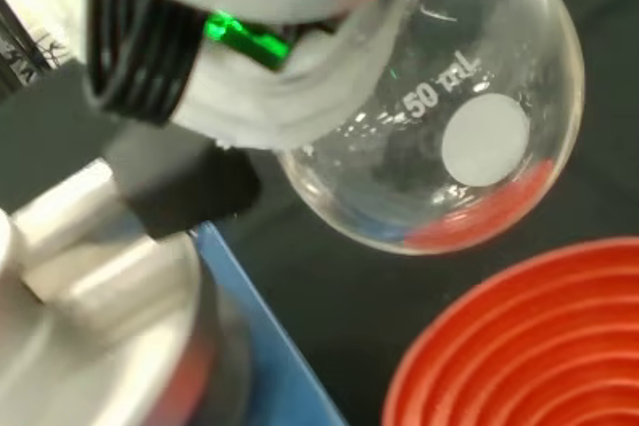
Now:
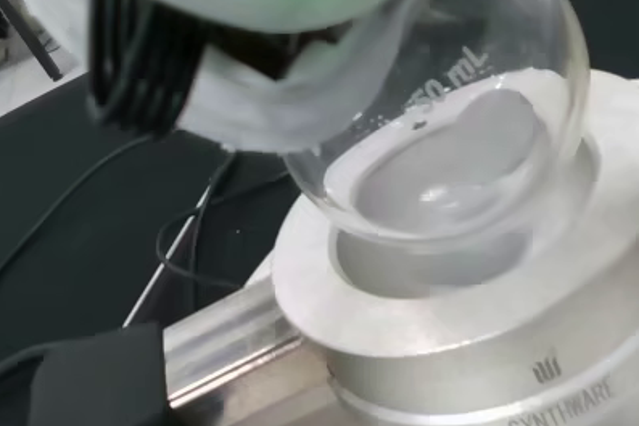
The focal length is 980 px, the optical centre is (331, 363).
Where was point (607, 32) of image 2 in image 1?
hidden
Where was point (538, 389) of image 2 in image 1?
out of view
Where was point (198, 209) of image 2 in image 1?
out of view
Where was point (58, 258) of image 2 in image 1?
out of view
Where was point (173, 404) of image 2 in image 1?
out of view
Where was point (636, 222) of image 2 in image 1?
out of view
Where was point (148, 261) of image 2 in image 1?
out of view
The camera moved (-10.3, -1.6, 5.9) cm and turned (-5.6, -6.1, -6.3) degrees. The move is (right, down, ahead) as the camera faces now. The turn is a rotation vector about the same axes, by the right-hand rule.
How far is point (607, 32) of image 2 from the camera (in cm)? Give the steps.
Match in image 1: hidden, so can't triangulate
Estimated depth ≈ 42.2 cm
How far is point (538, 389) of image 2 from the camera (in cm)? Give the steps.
Match in image 1: out of view, so can't triangulate
Estimated depth ≈ 16.5 cm
